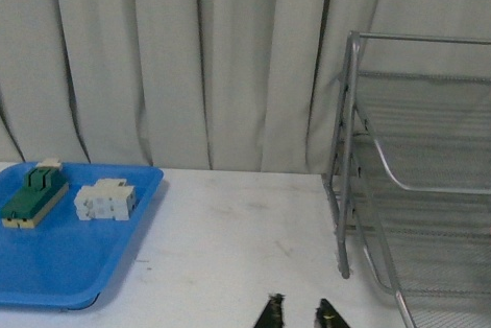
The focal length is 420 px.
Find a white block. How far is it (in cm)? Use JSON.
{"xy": [105, 200], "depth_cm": 59.2}
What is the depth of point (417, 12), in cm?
58.7
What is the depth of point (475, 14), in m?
0.585
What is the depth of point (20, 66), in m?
0.646
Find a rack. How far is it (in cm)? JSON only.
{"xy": [344, 163], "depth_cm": 51.9}
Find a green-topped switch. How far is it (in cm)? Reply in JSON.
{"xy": [35, 193], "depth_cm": 60.9}
